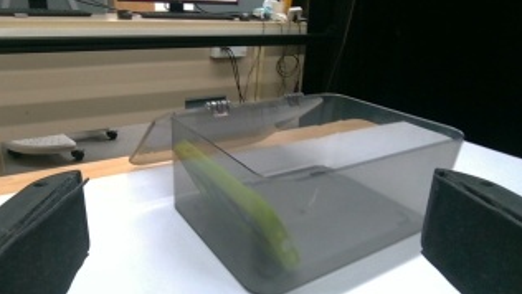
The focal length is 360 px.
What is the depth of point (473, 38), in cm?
122.1
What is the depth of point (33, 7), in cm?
159.4
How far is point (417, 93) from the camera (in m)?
1.44
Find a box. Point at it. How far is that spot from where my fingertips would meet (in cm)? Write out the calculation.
Where the fingertips would meet: at (248, 182), depth ≈ 11.2 cm
Box: at (324, 139), depth ≈ 46.7 cm
Ahead = object depth - fingertip depth = 46.7 - 11.2 = 35.5 cm
Right of the fingertips ≈ 13.4 cm
Down from the fingertips ≈ -3.5 cm
Straight-line distance = √(ahead² + right² + down²) = √(35.5² + 13.4² + (-3.5)²) = 38.1 cm
